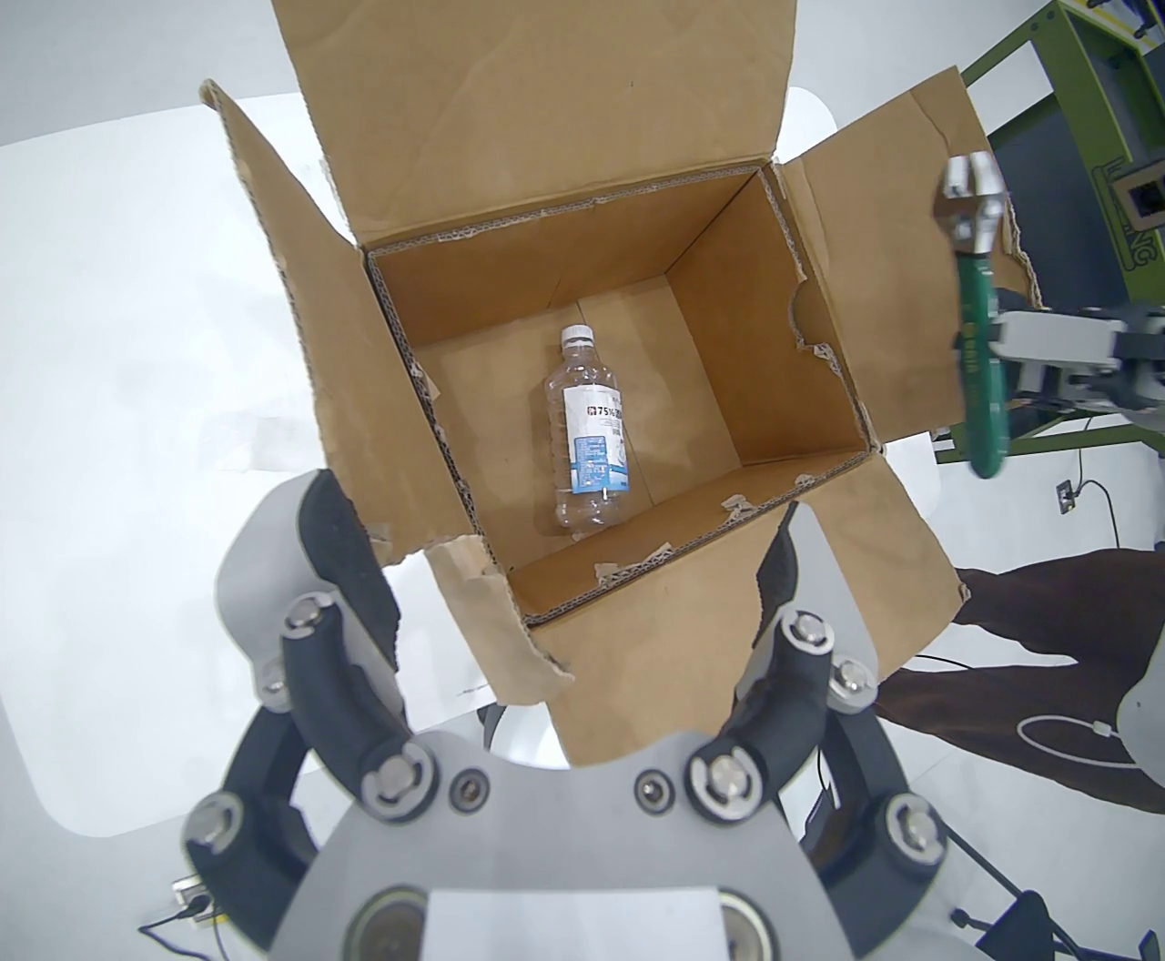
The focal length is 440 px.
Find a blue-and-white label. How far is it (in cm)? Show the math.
Pixel: (592, 405)
Edge pixels: (591, 385), (600, 489)
Size in the image = sqrt((600 - 591)^2 + (489 - 385)^2) = 104 px
Real size ≈ 8.9 cm
Distance from the camera = focal length * real size / size in the image = 440 * 8.9 / 104 = 37.7 cm
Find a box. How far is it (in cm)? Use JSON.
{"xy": [540, 168], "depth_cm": 24.9}
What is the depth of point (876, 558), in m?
0.280
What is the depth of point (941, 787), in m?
1.372
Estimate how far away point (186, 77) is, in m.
0.858
